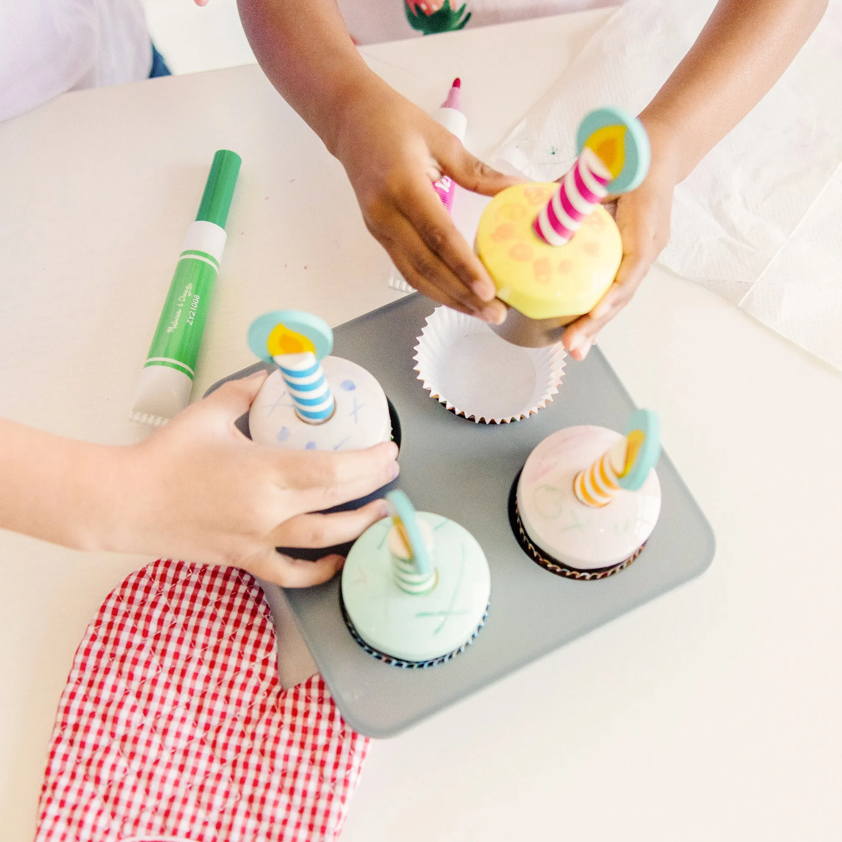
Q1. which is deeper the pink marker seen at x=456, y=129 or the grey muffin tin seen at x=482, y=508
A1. the pink marker

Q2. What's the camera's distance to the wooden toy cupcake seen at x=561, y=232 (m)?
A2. 0.298 metres

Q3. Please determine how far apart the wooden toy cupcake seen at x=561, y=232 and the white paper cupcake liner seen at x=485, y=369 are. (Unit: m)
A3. 0.115 metres

